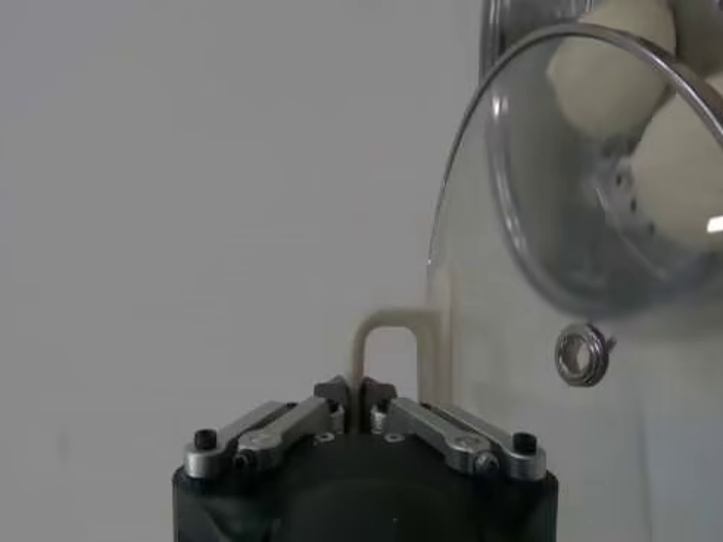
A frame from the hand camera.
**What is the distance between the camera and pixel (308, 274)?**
518 millimeters

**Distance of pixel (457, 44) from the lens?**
556 millimeters

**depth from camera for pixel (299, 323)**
519 millimeters

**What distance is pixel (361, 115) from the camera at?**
535 millimeters

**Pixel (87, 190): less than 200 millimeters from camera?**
no

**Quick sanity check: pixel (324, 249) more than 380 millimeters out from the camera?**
yes

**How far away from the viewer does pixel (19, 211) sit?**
508 millimeters

